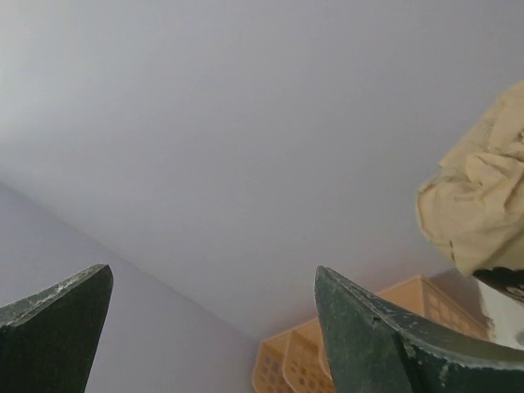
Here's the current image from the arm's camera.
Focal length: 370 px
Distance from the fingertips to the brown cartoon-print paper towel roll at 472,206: 0.12 m.
